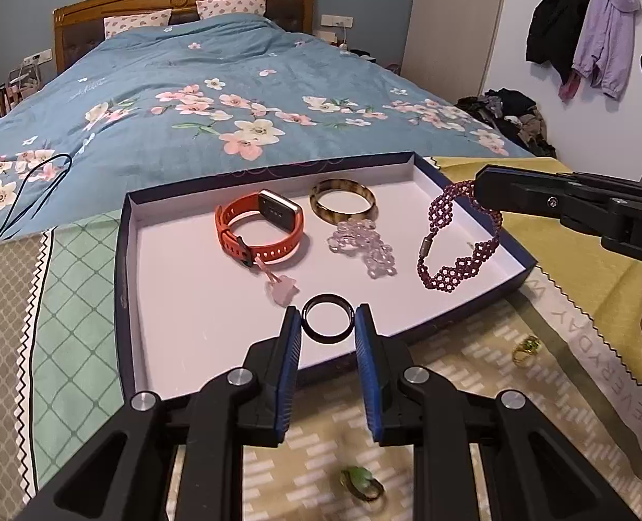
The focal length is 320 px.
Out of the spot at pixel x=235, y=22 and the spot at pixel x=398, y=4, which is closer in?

the spot at pixel x=235, y=22

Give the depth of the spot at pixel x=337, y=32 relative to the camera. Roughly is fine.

1957 millimeters

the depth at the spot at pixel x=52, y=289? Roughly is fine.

190 millimeters

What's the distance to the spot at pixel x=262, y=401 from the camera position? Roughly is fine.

76 millimeters

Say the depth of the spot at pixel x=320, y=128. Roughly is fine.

603 millimeters

